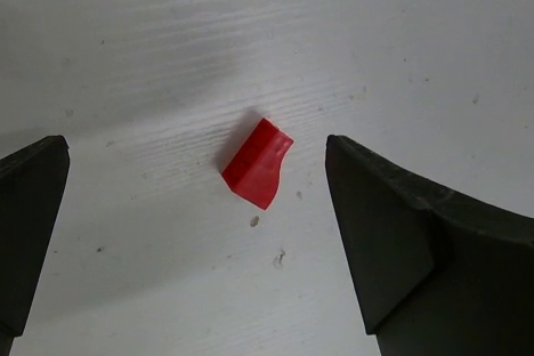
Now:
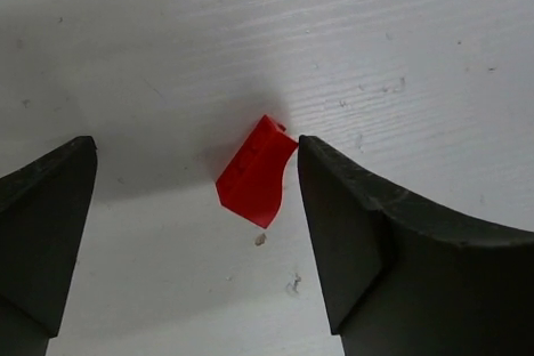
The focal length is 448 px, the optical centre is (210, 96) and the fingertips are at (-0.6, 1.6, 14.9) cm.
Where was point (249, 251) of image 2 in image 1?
[244, 231]
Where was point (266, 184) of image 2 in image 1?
[268, 175]
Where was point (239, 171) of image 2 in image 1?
[245, 164]
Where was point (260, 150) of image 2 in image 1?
[264, 146]
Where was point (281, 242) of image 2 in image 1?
[273, 222]
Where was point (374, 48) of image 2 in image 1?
[343, 63]
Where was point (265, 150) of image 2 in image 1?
[269, 147]
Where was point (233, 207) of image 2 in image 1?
[240, 193]
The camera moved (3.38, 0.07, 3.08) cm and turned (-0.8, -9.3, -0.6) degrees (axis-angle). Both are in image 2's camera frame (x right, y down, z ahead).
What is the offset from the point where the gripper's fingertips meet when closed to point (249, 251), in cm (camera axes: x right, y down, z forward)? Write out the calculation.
In image 1: (244, 231)
Lens distortion: small
Corrected for the turn = (244, 231) rotated by (0.8, 9.3, 0.6) degrees = (317, 228)
Parallax in x = 317 - 249 = 68 px
Pixels from centre = 317 - 210 = 107 px
Depth = (focal length * move right - pixels from centre * move ahead) / parallax = (448 * 3.38 - 107 * 3.08) / 68 = (1514.24 - 329.56) / 68 = 1184.68 / 68 = 17.4 cm
Right of the camera = (x - centre x) * depth / focal length = (249 - 210) * 17.4 / 448 = 1.5 cm
Down from the camera = (y - centre y) * depth / focal length = (251 - 96) * 17.4 / 448 = 6.0 cm
From the fingertips = (right, down, depth) - fingertips = (1.5, 6.0, 17.4) - (-0.6, 1.6, 14.9) = (2.1, 4.4, 2.5) cm
Is that point where the fingertips would close? no
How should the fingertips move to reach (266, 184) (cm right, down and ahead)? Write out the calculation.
In image 1: (268, 175)
Lens distortion: small
Corrected for the turn = (268, 175) rotated by (0.8, 9.3, 0.6) degrees = (343, 172)
Parallax in x = 343 - 266 = 77 px
Pixels from centre = 343 - 210 = 133 px
Depth = (focal length * move right - pixels from centre * move ahead) / parallax = (448 * 3.38 - 133 * 3.08) / 77 = (1514.24 - 409.64) / 77 = 1104.6 / 77 = 14.3 cm
Right of the camera = (x - centre x) * depth / focal length = (266 - 210) * 14.3 / 448 = 1.8 cm
Down from the camera = (y - centre y) * depth / focal length = (184 - 96) * 14.3 / 448 = 2.8 cm
From the fingertips = (right, down, depth) - fingertips = (1.8, 2.8, 14.3) - (-0.6, 1.6, 14.9) = (2.4, 1.2, -0.6) cm
Is that point where the fingertips would close? maybe
